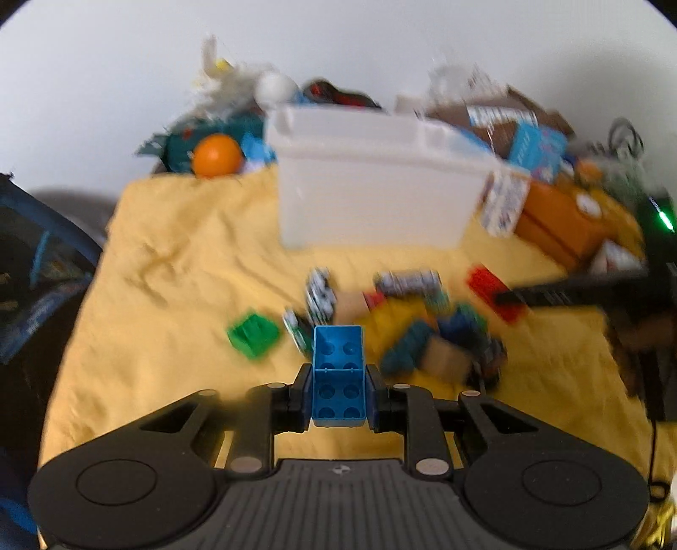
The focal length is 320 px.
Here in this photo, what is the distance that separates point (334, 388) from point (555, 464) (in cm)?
9.8

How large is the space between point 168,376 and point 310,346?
115mm

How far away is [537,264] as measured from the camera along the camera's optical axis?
38.6 centimetres

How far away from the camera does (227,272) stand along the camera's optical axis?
302mm

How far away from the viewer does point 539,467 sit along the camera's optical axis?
5.2 centimetres

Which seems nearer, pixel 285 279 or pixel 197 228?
pixel 285 279

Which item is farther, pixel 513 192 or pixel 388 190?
pixel 513 192

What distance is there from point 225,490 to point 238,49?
782mm

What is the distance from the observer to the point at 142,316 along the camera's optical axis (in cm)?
24.1

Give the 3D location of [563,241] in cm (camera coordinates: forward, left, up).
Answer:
(38.5, -34.5, 8.7)

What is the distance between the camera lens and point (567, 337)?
0.290 metres

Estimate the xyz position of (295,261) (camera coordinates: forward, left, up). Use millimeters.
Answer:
(340, 45, 40)

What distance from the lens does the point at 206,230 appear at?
1.181 ft

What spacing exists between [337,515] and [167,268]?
31.8cm

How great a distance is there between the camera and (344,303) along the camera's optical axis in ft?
0.872

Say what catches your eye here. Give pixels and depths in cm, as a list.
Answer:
- blue hollow block (339, 372): 13.6 cm

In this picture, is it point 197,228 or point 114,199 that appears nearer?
point 197,228

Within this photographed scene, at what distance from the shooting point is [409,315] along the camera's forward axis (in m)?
0.270
